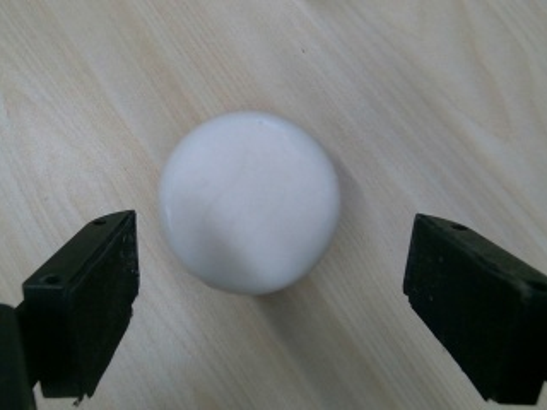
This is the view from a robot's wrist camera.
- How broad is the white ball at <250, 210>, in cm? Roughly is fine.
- About 6cm
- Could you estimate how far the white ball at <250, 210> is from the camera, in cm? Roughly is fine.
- About 12cm
